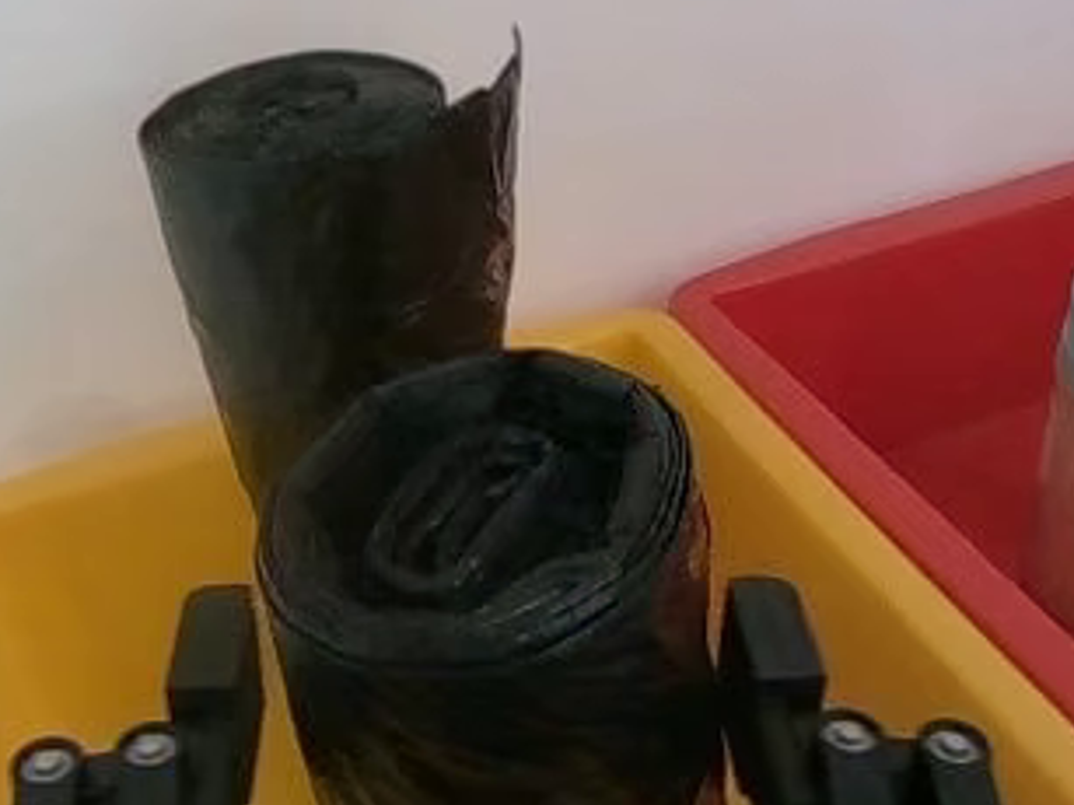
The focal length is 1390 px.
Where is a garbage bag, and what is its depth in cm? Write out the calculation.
Location: (334, 201)
Endpoints: (187, 301), (512, 201)
Size in pixels = sqrt((512 - 187)^2 + (301 - 201)^2) = 340 px
Actual size: about 5.5 cm
Distance from the camera = focal length * actual size / size in pixels = 1390 * 5.5 / 340 = 22.5 cm
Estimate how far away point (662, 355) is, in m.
0.324
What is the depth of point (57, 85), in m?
0.285
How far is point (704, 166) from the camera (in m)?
0.345
